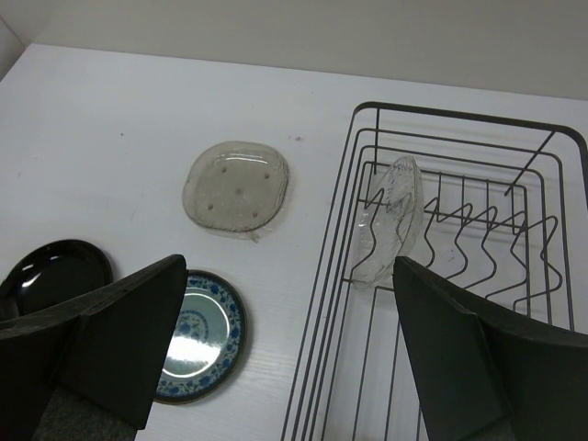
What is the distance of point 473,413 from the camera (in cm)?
7.9

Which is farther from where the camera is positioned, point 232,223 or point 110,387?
point 232,223

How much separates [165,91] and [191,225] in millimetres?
270

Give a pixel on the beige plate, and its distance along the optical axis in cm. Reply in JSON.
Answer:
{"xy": [237, 186], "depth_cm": 51.4}

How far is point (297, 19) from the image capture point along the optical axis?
1.745 ft

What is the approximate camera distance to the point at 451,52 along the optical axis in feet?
1.708

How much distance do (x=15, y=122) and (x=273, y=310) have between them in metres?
0.559

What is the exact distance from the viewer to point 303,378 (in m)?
0.398

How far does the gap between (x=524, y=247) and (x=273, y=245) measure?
0.314m

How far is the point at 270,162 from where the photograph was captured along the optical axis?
527 mm

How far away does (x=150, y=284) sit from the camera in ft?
0.378

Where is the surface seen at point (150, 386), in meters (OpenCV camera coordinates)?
(-0.049, 0.055, 0.116)

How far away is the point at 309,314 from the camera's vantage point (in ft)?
1.407

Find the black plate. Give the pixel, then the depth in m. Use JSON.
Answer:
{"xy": [50, 276], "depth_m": 0.468}

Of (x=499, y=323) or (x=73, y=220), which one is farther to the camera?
(x=73, y=220)

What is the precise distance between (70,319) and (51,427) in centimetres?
2.2

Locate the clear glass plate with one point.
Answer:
(390, 220)

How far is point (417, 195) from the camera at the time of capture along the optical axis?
34.2cm

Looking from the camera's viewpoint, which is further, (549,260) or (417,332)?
(549,260)

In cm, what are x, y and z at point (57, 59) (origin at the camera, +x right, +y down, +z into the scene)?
(-46.4, -30.0, 67.6)

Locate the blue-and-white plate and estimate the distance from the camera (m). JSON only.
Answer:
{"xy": [197, 331], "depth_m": 0.428}
